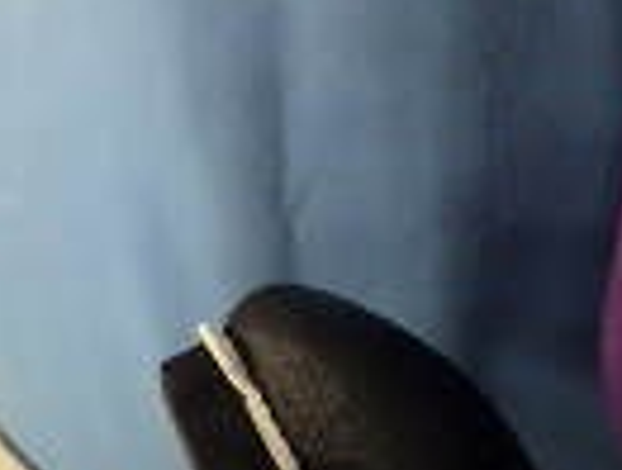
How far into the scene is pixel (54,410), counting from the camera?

15.3 cm.

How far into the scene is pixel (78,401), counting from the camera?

13.9 cm.

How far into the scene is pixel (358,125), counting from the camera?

6.9 cm.

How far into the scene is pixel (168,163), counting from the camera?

8.8 cm.

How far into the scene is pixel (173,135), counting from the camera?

8.5 cm.

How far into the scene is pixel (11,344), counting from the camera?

15.8 cm.

